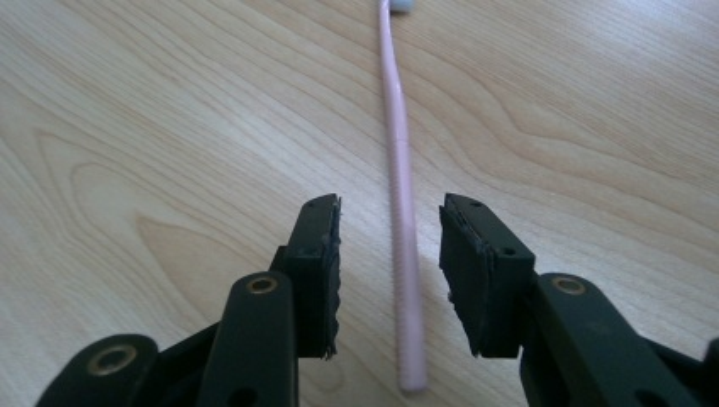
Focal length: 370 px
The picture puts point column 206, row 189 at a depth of 15.2 cm.
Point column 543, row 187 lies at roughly 14.3 cm from the camera.
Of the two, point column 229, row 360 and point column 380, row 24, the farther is point column 380, row 24.
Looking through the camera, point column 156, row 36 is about 18.3 cm away.
